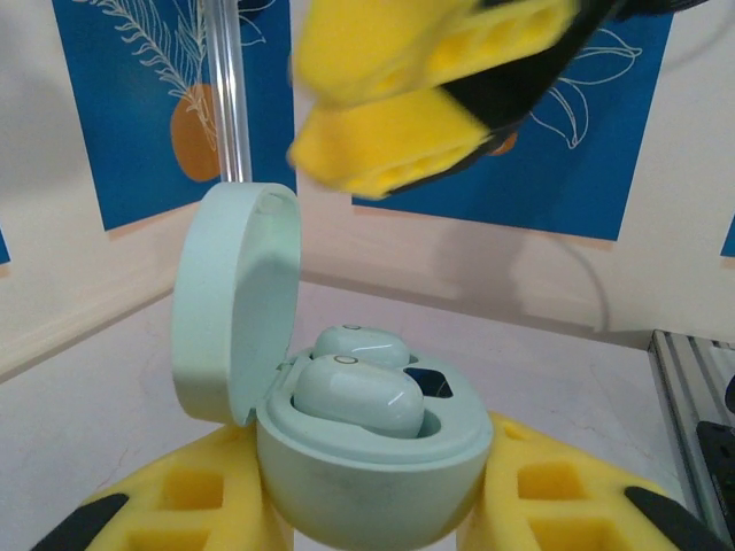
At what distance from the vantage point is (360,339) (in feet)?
0.310

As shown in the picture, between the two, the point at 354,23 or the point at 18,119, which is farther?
the point at 18,119

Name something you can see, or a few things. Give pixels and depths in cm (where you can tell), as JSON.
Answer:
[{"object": "pale mint charging case", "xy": [368, 465], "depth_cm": 5.8}, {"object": "lid", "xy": [236, 299]}]

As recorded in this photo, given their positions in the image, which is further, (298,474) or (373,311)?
(373,311)

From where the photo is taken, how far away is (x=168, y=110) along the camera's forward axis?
27.48 inches

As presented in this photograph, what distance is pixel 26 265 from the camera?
543mm

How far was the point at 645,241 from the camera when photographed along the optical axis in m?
0.622

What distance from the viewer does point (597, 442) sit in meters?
0.450

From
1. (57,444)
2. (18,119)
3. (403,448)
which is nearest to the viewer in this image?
(403,448)

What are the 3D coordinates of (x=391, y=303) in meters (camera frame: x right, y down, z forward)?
(0.036, 0.046, 0.722)

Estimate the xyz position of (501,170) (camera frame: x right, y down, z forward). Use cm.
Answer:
(19.7, -15.4, 66.7)

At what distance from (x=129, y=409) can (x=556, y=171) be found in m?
0.619

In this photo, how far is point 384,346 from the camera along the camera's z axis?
0.311 feet

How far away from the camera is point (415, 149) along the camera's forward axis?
13.8 cm

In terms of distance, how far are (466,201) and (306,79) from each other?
63.6 cm

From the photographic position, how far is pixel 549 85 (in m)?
0.142

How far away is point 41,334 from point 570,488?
0.678 m

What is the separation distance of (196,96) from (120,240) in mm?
274
